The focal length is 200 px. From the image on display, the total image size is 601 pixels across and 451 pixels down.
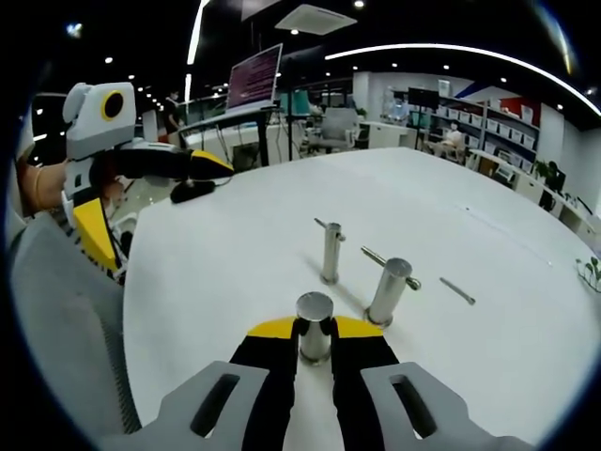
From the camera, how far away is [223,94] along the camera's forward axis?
3952 mm

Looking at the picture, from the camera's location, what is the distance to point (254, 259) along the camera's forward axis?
0.720 ft

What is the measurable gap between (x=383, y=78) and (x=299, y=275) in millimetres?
6433

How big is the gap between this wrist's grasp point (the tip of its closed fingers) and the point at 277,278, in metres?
0.080

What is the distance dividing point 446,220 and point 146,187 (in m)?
4.313

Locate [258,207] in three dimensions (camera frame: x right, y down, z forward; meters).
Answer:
(-0.087, -0.038, 0.329)

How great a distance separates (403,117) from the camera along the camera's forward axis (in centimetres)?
359.5

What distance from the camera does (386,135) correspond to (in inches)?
115.82

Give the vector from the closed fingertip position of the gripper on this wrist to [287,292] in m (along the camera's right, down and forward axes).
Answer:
(-0.025, -0.002, 0.056)

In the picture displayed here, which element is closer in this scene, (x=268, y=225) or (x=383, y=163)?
(x=268, y=225)

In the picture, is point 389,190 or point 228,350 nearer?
point 228,350

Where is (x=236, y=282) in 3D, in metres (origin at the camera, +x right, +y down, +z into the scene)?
(-0.076, 0.054, 0.190)

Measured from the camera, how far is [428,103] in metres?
2.605

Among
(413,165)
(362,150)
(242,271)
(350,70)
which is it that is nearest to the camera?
(242,271)

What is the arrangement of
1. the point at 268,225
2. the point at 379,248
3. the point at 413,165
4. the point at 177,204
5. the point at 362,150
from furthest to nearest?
the point at 362,150 > the point at 413,165 > the point at 177,204 > the point at 268,225 > the point at 379,248

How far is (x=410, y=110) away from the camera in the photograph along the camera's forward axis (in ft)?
11.090

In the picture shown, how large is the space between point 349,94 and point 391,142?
3219 millimetres

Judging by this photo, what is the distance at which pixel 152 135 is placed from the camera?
3447 millimetres

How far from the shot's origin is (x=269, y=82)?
51.0cm

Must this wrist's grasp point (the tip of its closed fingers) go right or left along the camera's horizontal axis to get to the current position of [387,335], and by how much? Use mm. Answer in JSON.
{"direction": "right", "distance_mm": 59}

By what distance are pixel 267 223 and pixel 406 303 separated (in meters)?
0.212

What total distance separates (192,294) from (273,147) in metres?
2.034

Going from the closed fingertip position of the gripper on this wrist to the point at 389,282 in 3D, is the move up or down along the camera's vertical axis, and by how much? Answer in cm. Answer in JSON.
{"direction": "up", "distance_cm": 2.8}

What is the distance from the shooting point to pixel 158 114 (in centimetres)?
328.4

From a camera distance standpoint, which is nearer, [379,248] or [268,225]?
[379,248]

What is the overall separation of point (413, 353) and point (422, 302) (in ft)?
0.189

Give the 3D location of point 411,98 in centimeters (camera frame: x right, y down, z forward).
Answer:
(189.5, -245.5, 276.3)
